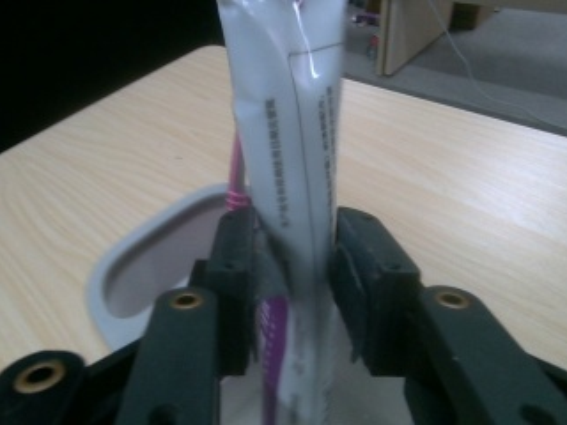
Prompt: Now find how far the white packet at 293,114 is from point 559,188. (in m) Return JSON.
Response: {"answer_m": 0.294}

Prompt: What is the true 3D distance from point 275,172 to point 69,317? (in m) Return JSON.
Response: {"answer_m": 0.238}

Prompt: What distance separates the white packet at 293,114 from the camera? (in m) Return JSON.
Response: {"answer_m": 0.078}

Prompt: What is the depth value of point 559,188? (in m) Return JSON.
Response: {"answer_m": 0.294}

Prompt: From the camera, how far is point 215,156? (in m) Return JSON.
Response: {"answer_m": 0.363}

